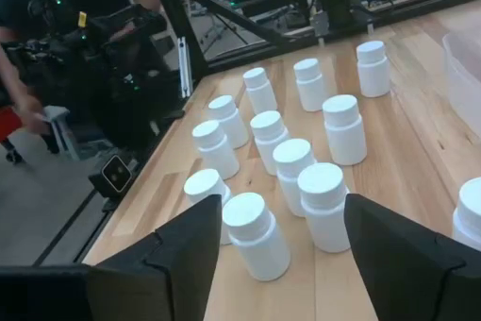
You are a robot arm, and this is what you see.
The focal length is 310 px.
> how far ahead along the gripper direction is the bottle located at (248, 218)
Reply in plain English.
Along the gripper's pointing direction, the bottle located at (248, 218) lies ahead of the fingertips by 9.9 cm.
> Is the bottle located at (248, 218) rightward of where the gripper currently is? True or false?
False
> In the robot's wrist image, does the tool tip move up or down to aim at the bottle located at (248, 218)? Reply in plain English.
In the wrist camera frame, the gripper points at the bottle located at (248, 218) by going down.
